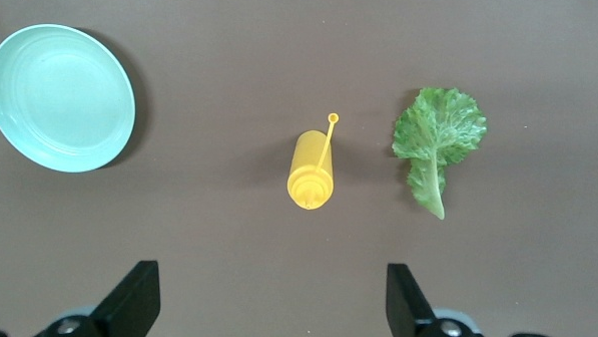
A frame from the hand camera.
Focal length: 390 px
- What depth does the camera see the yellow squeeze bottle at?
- 39.7 cm.
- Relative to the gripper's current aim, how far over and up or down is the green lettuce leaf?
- Right 19.8 cm, up 2.5 cm.
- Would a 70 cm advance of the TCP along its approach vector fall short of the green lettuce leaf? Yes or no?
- No.
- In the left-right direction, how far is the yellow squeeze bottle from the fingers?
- Right 2.3 cm.
